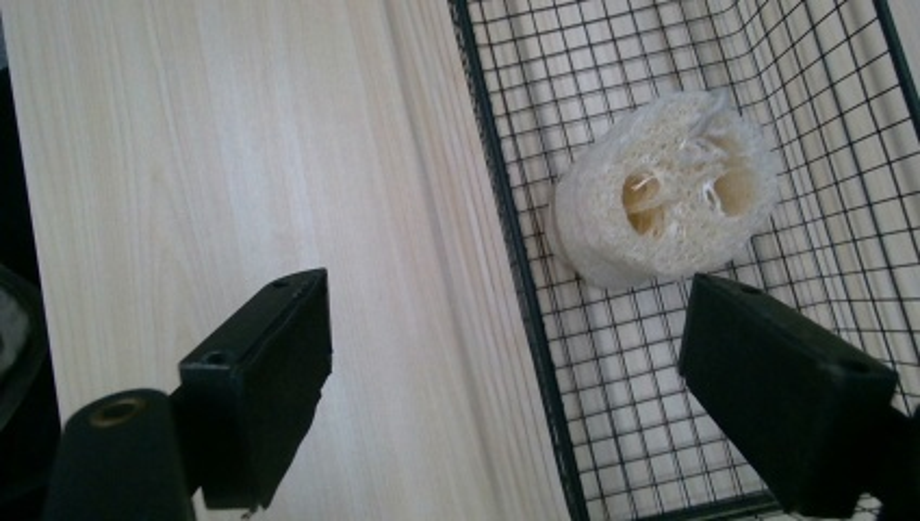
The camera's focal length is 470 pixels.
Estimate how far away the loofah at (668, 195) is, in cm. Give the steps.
Physical size ~ 8.0 cm
Edges: (583, 276), (748, 121)
Apparent size = sqrt((748 - 583)**2 + (276 - 121)**2) = 226 px
Distance from the camera = focal length * physical size / apparent size = 470 * 8.0 / 226 = 16.6 cm
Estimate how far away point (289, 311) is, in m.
0.080
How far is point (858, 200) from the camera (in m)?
0.235
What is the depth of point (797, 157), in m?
0.238
